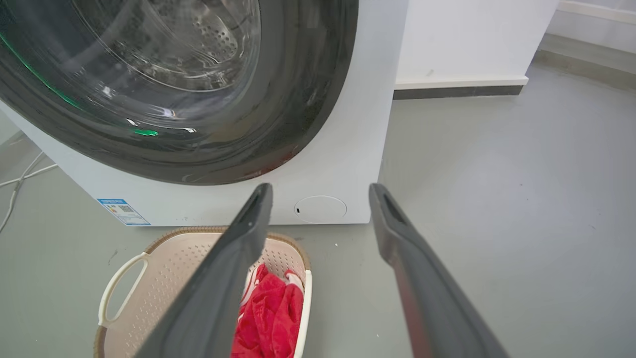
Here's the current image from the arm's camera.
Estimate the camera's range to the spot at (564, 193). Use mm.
Roughly 613 mm from the viewpoint.
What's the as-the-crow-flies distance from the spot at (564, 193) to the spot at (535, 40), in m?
Roughly 0.538 m in a straight line.
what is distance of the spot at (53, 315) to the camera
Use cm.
About 50.1 cm from the camera.
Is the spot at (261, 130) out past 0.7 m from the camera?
no
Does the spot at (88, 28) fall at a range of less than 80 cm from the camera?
yes
